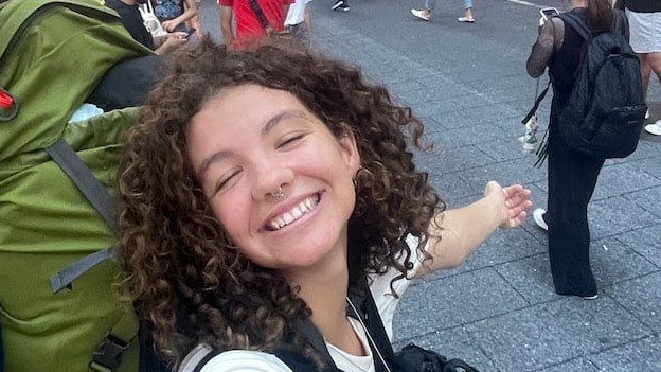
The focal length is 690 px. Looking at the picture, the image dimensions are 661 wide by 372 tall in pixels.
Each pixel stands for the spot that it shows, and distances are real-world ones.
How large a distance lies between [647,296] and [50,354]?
2.87 m

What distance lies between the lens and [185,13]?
670cm

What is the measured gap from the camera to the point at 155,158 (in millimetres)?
1205

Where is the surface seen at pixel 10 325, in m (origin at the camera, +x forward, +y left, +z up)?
(1.19, 0.56, -0.24)

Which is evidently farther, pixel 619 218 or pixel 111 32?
pixel 619 218

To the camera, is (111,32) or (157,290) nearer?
(157,290)

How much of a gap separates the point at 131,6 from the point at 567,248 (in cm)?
303

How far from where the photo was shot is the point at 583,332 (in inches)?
121

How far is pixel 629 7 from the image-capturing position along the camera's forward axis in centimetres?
500

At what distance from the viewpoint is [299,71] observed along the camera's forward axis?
1.39 m

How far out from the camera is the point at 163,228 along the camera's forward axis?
1.17 metres

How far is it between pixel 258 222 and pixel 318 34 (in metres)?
8.68

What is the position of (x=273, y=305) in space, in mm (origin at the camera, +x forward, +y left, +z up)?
(1199, 99, -203)

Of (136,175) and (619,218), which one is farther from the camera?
(619,218)

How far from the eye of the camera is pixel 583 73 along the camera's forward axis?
3.02 meters

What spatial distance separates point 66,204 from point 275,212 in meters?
0.36

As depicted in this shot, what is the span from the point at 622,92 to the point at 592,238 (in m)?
1.12

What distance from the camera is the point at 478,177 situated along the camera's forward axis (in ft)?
15.3

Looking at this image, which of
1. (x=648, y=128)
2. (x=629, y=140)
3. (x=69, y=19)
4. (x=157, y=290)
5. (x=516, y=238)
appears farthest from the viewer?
(x=648, y=128)

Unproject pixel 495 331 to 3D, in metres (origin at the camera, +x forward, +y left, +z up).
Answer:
(3.13, -0.72, -0.63)

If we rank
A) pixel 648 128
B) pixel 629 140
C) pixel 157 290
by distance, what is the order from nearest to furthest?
pixel 157 290
pixel 629 140
pixel 648 128

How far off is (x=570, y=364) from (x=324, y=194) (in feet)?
6.61

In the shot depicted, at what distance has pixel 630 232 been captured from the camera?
12.6 ft
